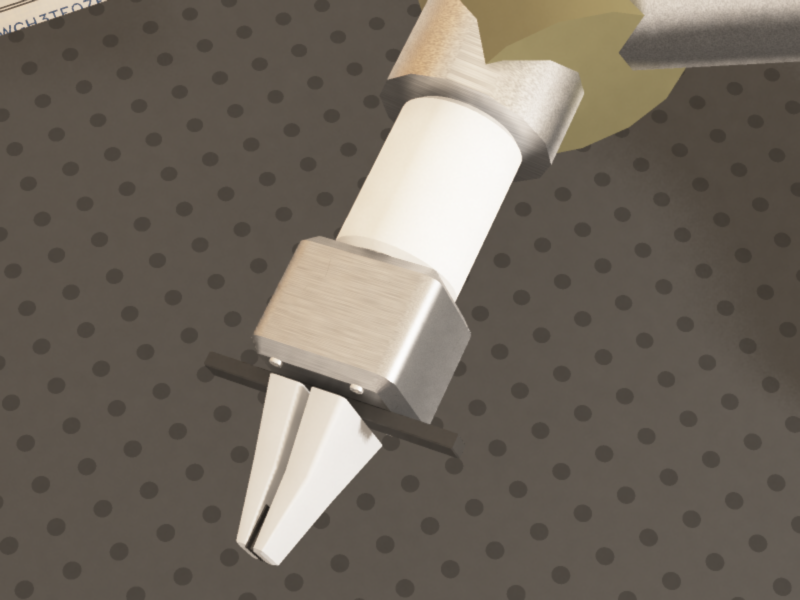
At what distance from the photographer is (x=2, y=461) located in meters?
0.736

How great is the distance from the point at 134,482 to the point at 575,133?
0.246 meters

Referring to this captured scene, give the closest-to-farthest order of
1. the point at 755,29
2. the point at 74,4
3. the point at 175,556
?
the point at 755,29 < the point at 175,556 < the point at 74,4

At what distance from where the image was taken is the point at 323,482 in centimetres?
59.1

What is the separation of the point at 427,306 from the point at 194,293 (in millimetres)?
215

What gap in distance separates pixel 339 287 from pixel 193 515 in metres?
0.175

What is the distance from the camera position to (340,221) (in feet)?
2.606

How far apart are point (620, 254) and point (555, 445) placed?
104mm

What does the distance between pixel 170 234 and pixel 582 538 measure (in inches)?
9.47

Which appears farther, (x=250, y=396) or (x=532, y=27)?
(x=250, y=396)

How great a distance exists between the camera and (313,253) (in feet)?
1.994

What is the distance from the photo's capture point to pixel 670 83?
2.165 ft

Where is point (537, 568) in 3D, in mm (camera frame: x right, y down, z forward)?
(59, 116, 718)

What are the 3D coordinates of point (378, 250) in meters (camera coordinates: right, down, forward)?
(-0.008, -0.018, 0.605)

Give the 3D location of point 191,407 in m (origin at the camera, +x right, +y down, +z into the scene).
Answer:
(-0.094, 0.048, 0.749)

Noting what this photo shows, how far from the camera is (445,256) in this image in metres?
0.607

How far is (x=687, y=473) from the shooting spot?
0.739 m

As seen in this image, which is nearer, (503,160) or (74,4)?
(503,160)

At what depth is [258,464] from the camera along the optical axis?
59.0 centimetres

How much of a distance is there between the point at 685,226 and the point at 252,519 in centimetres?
30.5

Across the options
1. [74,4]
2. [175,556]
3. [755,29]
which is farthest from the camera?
[74,4]

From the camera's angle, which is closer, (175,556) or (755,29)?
(755,29)

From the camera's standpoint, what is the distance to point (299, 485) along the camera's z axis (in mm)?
582
